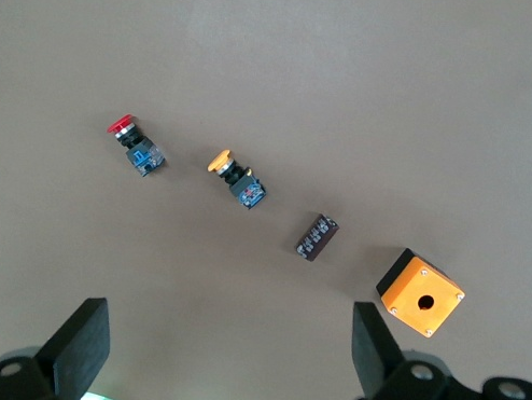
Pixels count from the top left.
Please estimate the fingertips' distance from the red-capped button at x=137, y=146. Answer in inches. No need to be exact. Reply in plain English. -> The red-capped button at x=137, y=146 sits 16 in from the gripper's fingertips.
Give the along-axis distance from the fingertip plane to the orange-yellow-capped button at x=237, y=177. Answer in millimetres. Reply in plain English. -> For the fingertips to be even with the orange-yellow-capped button at x=237, y=177, the arm must advance 390 mm.
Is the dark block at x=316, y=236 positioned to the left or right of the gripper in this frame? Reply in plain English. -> Horizontally, the dark block at x=316, y=236 is offset from the gripper to the right.
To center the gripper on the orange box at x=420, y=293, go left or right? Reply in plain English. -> Relative to the end effector, the orange box at x=420, y=293 falls on the right.
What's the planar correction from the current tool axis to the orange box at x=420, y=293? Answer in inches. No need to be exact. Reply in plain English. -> The sideways and vertical offset from the gripper's axis to the orange box at x=420, y=293 is 9 in to the right and 6 in down.
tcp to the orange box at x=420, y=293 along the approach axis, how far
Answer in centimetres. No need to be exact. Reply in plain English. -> Along where the gripper points, the separation between its tips and the orange box at x=420, y=293 is 36 cm.
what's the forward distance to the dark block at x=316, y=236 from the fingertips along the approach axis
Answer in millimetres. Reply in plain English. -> To be level with the dark block at x=316, y=236, the gripper must still advance 395 mm.
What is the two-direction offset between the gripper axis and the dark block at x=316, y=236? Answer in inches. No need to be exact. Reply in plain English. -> To center the dark block at x=316, y=236 on the tool axis, the gripper moves 3 in to the right and 4 in down.
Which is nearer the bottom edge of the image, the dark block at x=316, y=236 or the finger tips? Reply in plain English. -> The finger tips are closer to the bottom edge than the dark block at x=316, y=236.
